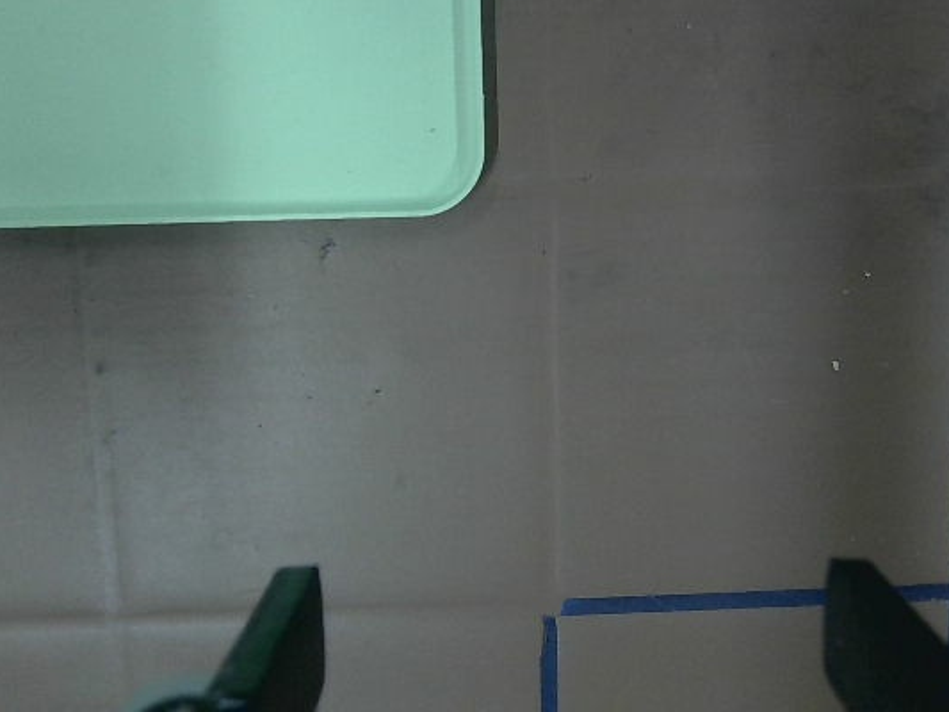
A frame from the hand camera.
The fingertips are 11.5 inches off the table.
